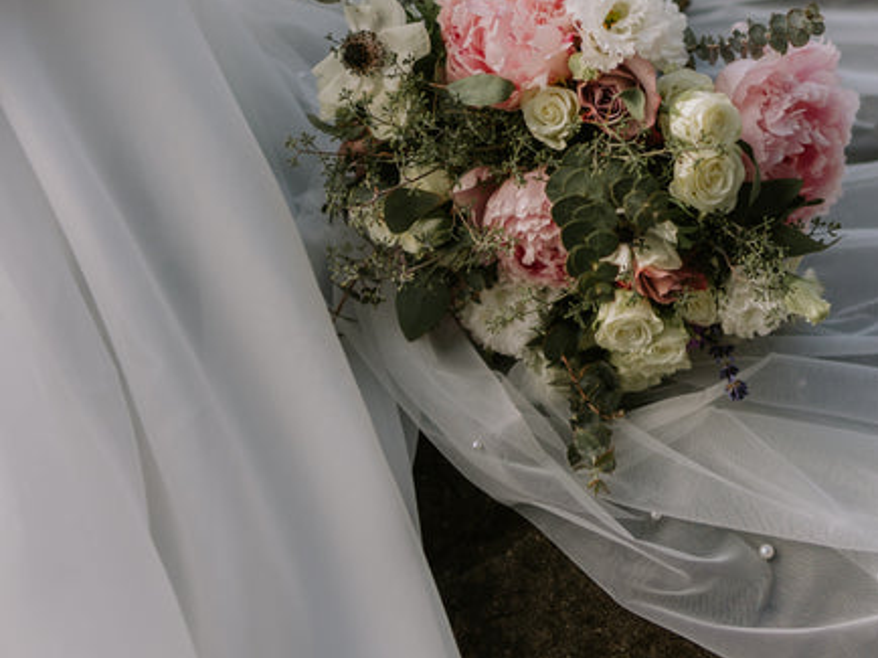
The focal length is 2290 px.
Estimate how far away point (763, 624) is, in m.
1.324
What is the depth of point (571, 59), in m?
1.379
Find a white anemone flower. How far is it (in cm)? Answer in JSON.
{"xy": [377, 61], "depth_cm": 142.2}
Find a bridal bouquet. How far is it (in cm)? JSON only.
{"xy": [569, 162], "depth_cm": 137.4}
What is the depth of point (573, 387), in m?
1.400
